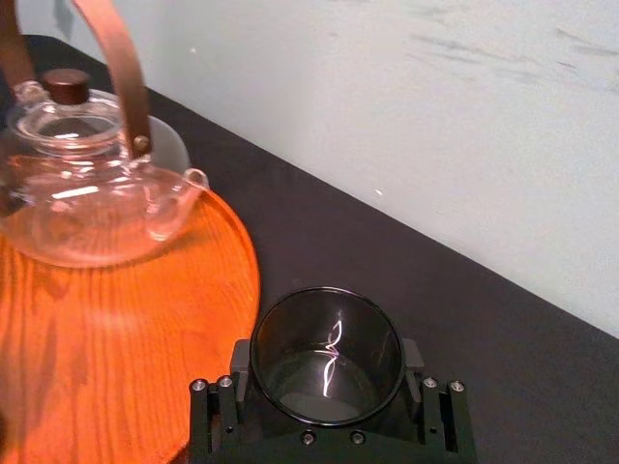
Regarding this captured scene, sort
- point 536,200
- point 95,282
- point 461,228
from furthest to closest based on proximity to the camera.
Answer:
point 461,228
point 536,200
point 95,282

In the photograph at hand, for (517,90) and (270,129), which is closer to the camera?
(517,90)

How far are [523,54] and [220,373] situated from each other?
301mm

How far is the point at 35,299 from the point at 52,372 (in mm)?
64

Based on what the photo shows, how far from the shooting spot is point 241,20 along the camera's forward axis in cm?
41.0

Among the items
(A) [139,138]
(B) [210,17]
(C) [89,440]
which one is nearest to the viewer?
(C) [89,440]

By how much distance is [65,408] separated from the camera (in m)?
0.206

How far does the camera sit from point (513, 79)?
0.281 metres

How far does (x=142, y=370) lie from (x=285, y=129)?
304 mm

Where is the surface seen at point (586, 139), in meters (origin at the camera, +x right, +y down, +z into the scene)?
(0.196, -0.070, 0.269)

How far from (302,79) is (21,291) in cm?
30.9

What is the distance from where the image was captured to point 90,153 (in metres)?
0.246

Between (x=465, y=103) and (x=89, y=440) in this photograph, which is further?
(x=465, y=103)

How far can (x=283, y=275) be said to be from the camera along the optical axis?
1.011 feet

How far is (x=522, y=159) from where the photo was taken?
301 millimetres

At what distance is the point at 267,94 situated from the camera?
17.10 inches

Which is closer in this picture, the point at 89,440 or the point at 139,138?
the point at 89,440

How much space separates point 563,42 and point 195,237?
30.6 centimetres

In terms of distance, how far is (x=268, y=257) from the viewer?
322mm

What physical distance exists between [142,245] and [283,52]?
0.249m

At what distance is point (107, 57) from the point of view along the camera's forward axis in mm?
207

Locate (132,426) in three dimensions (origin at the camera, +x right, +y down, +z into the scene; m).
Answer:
(-0.096, 0.102, 0.203)

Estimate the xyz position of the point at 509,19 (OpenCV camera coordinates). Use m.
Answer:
(0.139, -0.154, 0.266)
